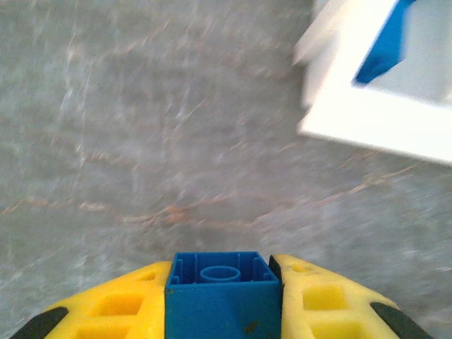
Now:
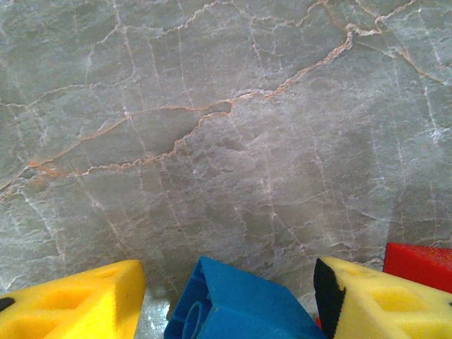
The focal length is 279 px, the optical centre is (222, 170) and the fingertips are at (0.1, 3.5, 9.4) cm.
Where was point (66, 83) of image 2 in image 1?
[203, 166]
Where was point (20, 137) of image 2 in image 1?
[168, 191]
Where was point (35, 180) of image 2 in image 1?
[168, 219]
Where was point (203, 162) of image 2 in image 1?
[269, 234]
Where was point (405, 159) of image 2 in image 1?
[389, 263]
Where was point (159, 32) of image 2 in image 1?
[263, 152]
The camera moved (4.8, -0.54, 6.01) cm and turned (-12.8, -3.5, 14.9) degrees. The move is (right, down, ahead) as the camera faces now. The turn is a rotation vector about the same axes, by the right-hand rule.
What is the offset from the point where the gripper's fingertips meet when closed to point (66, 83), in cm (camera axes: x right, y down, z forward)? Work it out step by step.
Match in image 1: (203, 166)
Lens distortion: small
Corrected for the turn = (203, 166) rotated by (12.8, 3.5, -14.9) degrees = (211, 106)
Disparity in x = 211 - 66 = 145 px
Pixels from centre = 211 - 222 = -11 px
Depth = (focal length · move right - pixels from centre · move ahead) / disparity = (279 · 4.8 - (-11) · 6.01) / 145 = (1339.2 - (-66.11)) / 145 = 1405.31 / 145 = 9.7 cm
Right of the camera = (x - centre x) · depth / focal length = (66 - 222) · 9.7 / 279 = -5.4 cm
Down from the camera = (y - centre y) · depth / focal length = (83 - 170) · 9.7 / 279 = -3.0 cm
Offset = (right, down, depth) - fingertips = (-5.4, -3.0, 9.7) - (0.1, 3.5, 9.4) = (-5.5, -6.5, 0.3) cm
Between the fingers? no
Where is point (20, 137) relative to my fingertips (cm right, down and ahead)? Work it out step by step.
Match in image 1: (168, 191)
Lens distortion: small
Corrected for the turn = (168, 191) rotated by (12.8, 3.5, -14.9) degrees = (184, 140)
Disparity in x = 184 - 20 = 164 px
Pixels from centre = 184 - 222 = -38 px
Depth = (focal length · move right - pixels from centre · move ahead) / disparity = (279 · 4.8 - (-38) · 6.01) / 164 = (1339.2 - (-228.38)) / 164 = 1567.58 / 164 = 9.6 cm
Right of the camera = (x - centre x) · depth / focal length = (20 - 222) · 9.6 / 279 = -7.0 cm
Down from the camera = (y - centre y) · depth / focal length = (137 - 170) · 9.6 / 279 = -1.1 cm
Offset = (right, down, depth) - fingertips = (-7.0, -1.1, 9.6) - (0.1, 3.5, 9.4) = (-7.1, -4.6, 0.2) cm
Between the fingers? no
